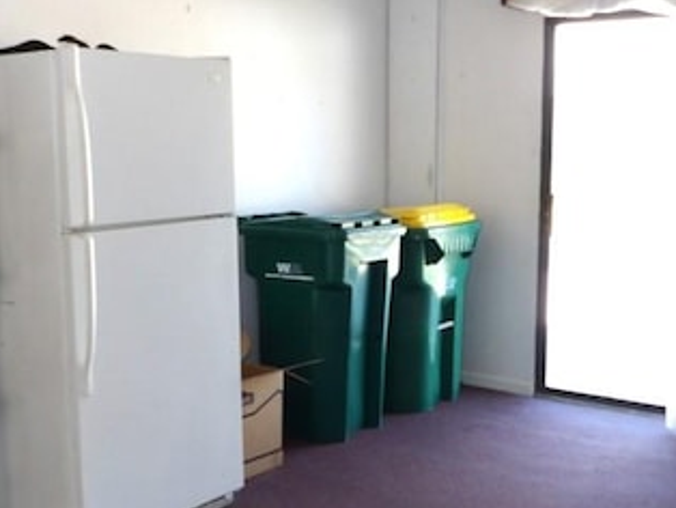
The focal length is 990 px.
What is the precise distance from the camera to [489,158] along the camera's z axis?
540 centimetres

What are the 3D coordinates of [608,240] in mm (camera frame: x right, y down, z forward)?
(1572, -81, 5760)

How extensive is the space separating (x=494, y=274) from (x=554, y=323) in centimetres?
48

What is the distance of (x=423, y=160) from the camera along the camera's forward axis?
5.66 meters

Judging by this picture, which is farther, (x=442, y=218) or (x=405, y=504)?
(x=442, y=218)

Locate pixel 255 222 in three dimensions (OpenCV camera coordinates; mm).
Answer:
(-385, -145, 4617)

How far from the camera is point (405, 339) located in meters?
5.00

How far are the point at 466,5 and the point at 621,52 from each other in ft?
2.87

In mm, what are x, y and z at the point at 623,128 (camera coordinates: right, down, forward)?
(1579, -696, 5487)

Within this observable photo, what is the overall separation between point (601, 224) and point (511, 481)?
7.01ft

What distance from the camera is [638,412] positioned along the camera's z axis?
5049 mm

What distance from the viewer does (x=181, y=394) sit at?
3529mm

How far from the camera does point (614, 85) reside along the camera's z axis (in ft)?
17.8

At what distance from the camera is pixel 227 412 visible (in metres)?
3.72

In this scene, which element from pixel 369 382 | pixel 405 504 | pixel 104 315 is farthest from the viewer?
pixel 369 382

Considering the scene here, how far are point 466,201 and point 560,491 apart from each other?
2.00 m

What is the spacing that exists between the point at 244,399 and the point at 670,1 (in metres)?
2.60

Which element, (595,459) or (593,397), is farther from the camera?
(593,397)

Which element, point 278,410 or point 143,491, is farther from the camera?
point 278,410

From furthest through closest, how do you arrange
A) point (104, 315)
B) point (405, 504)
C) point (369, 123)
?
1. point (369, 123)
2. point (405, 504)
3. point (104, 315)

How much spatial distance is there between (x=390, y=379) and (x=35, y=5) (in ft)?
8.14

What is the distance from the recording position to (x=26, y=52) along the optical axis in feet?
10.3

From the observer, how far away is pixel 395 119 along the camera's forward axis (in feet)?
18.8
